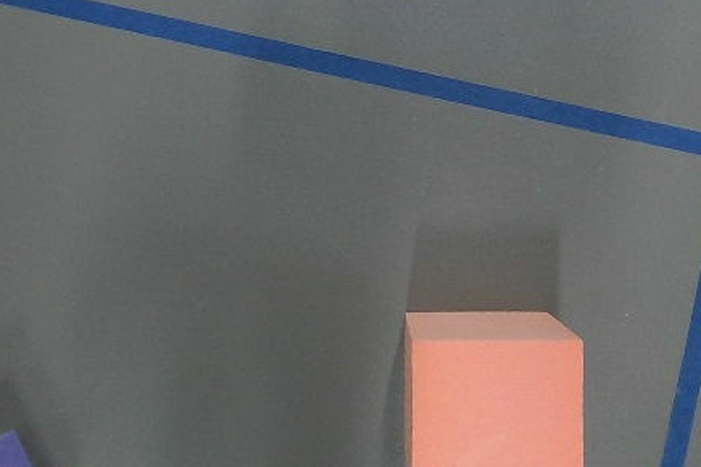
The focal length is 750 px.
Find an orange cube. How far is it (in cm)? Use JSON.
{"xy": [493, 376], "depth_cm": 27.1}
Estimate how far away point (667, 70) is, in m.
0.335
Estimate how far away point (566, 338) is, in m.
0.273
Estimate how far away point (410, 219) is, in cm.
33.3
